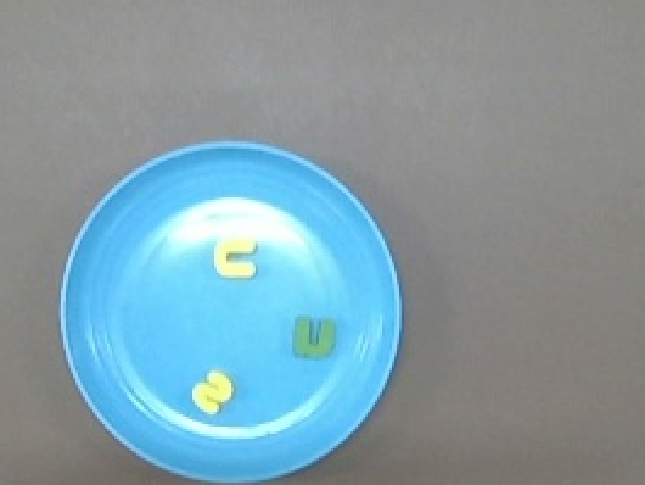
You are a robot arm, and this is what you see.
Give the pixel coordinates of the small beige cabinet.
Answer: This image doesn't seem to have a small beige cabinet in it.
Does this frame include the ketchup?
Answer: no
